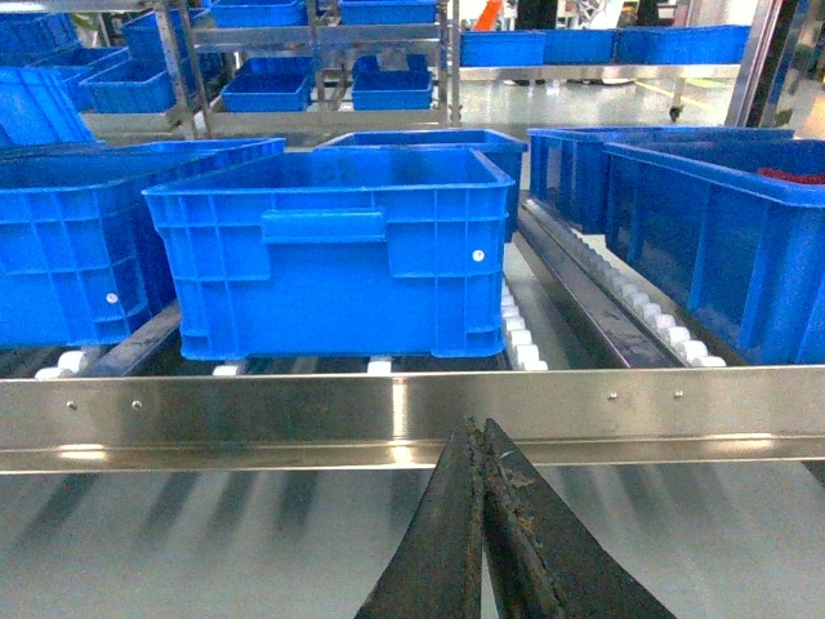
To fit around the handle, the fingers should spread 2.6 cm.
The longest measurement of the handle is around 10.2 cm.
